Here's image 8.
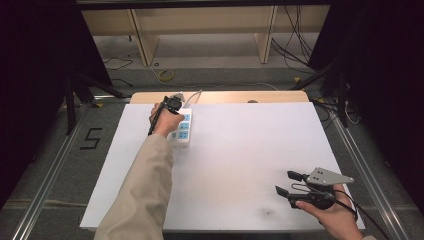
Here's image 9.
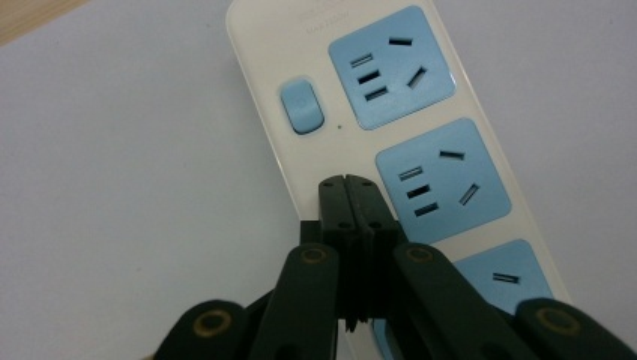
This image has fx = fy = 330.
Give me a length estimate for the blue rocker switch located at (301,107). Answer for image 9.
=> 18 mm
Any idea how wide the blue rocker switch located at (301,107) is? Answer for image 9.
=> 11 mm
